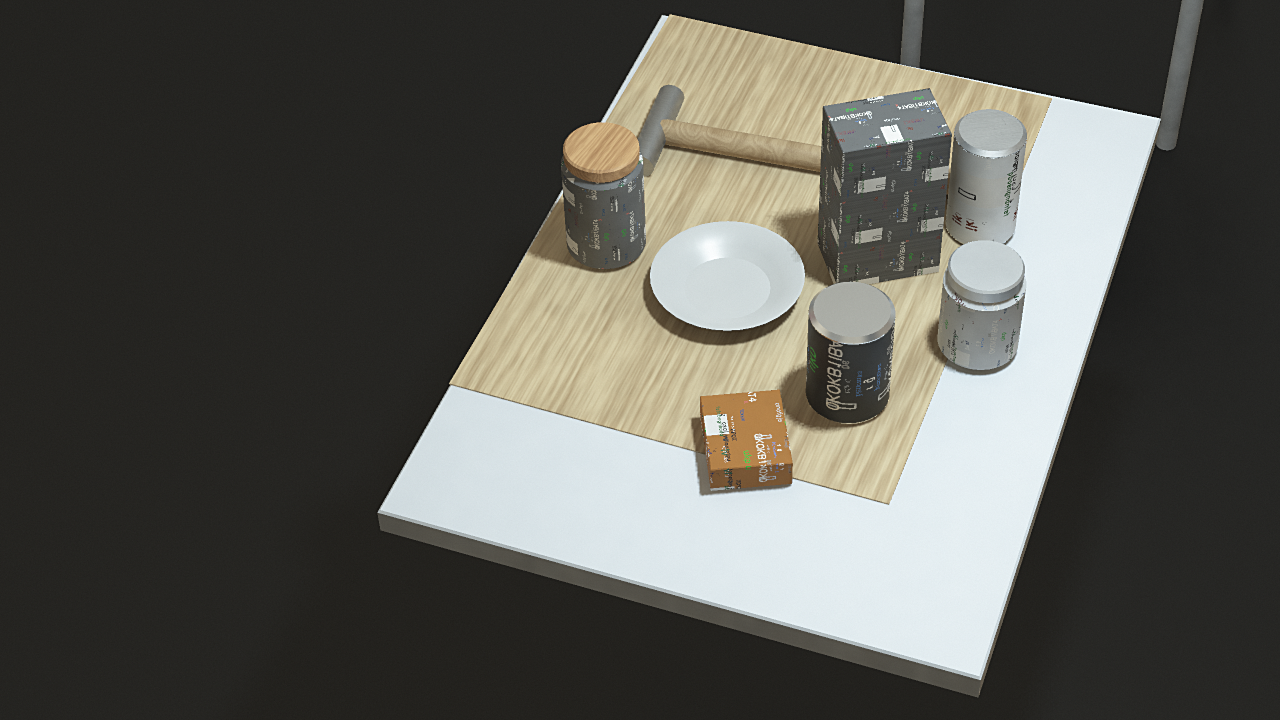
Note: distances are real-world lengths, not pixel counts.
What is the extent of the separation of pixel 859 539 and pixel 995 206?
37.6 cm

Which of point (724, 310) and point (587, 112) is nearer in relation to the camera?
point (724, 310)

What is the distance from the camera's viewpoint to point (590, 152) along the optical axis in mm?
2043

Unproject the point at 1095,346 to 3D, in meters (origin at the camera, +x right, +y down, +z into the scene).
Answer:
(0.588, -0.017, 2.906)

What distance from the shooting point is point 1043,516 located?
2.717m

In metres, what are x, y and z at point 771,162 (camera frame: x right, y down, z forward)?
(0.129, -0.193, 2.203)

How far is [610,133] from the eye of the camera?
2.060 meters

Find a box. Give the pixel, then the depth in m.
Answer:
(745, 440), 1.931 m

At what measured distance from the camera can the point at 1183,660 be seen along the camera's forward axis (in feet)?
8.427

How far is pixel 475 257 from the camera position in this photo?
3.052 metres

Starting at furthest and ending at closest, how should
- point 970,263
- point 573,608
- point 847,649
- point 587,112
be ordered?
1. point 587,112
2. point 573,608
3. point 970,263
4. point 847,649

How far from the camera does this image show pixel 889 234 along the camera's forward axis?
2.052 metres

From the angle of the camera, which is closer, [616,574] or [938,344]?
[616,574]

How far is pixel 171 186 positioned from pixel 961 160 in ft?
4.807

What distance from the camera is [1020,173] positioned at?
2.071 metres

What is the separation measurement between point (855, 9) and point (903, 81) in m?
1.130

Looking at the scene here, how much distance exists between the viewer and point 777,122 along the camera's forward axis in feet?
7.397

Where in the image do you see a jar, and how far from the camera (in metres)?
(982, 305), 1.955 metres

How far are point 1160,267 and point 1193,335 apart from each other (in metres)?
0.128
